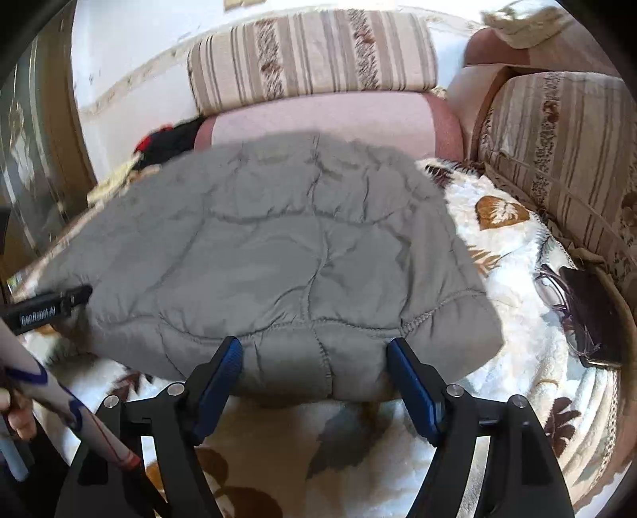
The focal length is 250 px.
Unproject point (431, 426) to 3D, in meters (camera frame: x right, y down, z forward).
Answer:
(0.037, 0.048, 0.060)

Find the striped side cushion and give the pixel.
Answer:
(565,159)

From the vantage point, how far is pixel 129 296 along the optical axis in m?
0.138

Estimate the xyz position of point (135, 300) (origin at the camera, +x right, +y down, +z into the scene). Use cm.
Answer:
(-12.4, 1.8, 13.6)

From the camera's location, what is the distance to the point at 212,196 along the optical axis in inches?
7.83

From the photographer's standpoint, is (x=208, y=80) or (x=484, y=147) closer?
(x=484, y=147)

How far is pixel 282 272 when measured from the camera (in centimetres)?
14.5

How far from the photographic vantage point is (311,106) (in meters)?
0.549

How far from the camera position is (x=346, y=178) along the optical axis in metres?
0.210

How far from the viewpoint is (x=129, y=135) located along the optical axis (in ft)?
2.644

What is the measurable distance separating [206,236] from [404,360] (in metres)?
0.151

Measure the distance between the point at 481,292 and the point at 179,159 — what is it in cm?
40.1

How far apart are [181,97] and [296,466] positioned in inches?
46.56

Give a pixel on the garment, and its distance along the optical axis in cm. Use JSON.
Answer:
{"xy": [278, 255], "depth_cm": 15.3}

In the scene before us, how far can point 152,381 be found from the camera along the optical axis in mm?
162

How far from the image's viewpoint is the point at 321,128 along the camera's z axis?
55.1 centimetres

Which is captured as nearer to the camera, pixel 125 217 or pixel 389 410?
pixel 389 410

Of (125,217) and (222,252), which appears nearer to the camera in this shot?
(222,252)

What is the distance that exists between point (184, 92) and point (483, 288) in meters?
1.156
